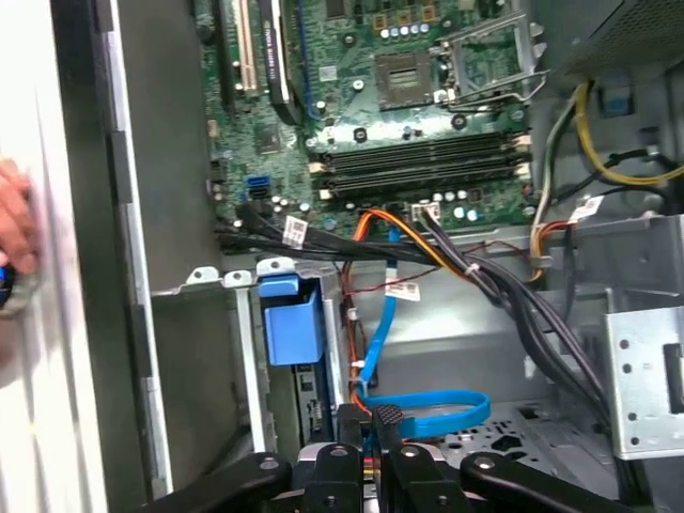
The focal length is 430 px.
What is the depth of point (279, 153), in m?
0.332
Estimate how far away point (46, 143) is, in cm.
37.1
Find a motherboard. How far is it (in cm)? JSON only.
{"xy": [350, 106], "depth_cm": 32.8}
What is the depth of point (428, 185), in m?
0.312
